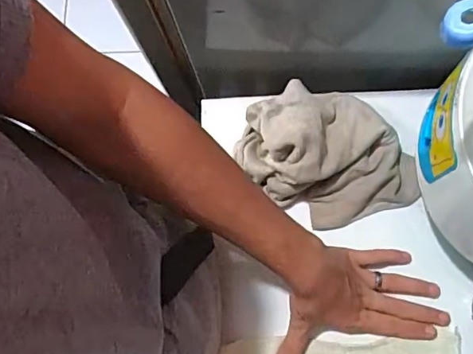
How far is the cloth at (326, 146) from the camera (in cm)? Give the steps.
Endpoints: (287, 83), (410, 205)
Real span ≈ 17.9 cm
Span in the image = √((410 − 287)² + (205 − 83)²) = 173 px
Focal length ≈ 490 px
Depth = focal length × real span / span in the image = 490 × 17.9 / 173 = 50.7 cm
